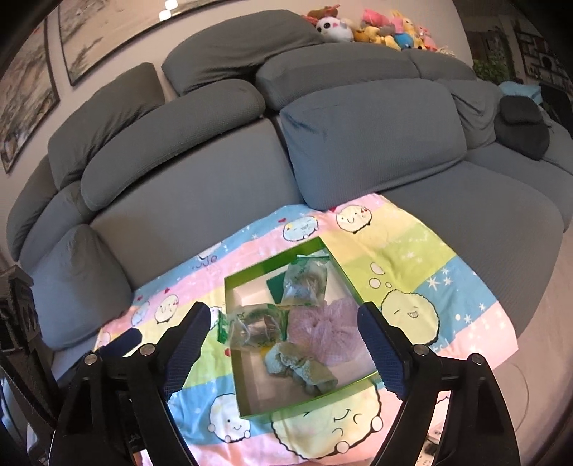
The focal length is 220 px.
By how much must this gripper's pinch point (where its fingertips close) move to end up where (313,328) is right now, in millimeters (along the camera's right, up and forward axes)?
(41, -82, 170)

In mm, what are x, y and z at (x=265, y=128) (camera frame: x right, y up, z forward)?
(-62, 387, 661)

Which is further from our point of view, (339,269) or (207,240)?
(207,240)

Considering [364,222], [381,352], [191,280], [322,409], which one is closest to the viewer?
[381,352]

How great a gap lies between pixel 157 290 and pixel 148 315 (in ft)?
0.398

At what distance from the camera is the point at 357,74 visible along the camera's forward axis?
1.888ft

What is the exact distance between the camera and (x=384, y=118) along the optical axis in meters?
0.508

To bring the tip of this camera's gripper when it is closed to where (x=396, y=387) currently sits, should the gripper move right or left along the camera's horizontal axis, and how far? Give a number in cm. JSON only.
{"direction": "right", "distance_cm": 4.3}

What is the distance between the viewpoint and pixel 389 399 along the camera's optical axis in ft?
0.707

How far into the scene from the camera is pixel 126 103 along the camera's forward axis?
0.495 metres

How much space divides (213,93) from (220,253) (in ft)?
1.684

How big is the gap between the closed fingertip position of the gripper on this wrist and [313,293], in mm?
206

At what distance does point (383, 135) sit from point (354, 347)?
54.4 cm

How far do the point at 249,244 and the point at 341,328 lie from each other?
0.407 m

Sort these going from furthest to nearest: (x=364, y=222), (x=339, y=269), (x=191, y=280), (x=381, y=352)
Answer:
(x=191, y=280)
(x=364, y=222)
(x=339, y=269)
(x=381, y=352)

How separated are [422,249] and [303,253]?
24.6 cm

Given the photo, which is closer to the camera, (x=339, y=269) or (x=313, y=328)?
(x=313, y=328)

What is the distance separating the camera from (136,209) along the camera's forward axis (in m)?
0.642

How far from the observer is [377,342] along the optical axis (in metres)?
0.090

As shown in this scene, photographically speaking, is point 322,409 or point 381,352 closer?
point 381,352

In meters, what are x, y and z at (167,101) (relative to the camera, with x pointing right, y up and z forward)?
(-0.449, 0.550, 0.621)

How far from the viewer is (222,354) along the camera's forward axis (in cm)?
37.1

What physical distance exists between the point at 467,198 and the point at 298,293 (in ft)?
1.822

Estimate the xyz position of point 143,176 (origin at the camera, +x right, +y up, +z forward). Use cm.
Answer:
(-48.3, 23.7, 61.7)

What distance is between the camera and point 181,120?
21.71 inches

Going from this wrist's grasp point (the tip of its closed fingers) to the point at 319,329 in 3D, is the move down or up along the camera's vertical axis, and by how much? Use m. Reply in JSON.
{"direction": "down", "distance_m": 0.080}

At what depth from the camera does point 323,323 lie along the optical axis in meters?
0.295
